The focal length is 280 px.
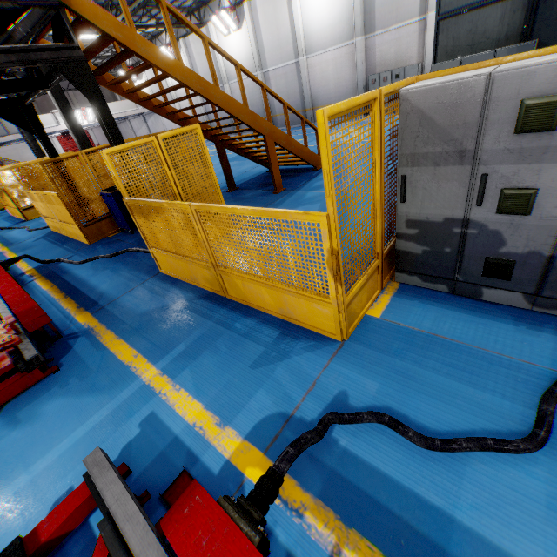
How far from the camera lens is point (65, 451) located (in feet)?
8.84

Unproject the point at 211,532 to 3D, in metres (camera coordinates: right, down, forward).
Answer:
(-0.35, 1.32, 1.45)

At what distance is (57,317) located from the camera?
16.0ft

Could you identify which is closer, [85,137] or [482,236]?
[482,236]

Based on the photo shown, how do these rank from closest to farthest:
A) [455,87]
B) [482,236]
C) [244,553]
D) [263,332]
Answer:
[244,553] → [455,87] → [482,236] → [263,332]

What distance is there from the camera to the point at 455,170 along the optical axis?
8.65 ft

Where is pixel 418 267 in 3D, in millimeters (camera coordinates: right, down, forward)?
(1716, -134, 3422)

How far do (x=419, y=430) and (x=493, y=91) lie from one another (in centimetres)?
274

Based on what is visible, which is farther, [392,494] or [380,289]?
[380,289]

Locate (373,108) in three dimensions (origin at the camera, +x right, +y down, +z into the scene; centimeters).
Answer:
(85, -152, 250)

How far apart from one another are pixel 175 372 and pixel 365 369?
2.13 metres

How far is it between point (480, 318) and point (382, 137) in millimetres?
2144

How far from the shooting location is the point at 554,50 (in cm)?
237

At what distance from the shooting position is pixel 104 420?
2895mm

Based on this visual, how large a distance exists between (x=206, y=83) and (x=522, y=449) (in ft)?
24.2

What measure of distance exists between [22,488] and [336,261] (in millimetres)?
3462

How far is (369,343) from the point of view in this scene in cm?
301

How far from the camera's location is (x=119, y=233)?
8.23 m

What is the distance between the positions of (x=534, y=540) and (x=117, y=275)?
6615 mm

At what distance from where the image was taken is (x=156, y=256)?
5262 mm

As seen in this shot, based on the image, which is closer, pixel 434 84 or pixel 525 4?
pixel 434 84

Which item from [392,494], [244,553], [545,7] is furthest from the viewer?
[545,7]

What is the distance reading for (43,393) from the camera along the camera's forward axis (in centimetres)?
340
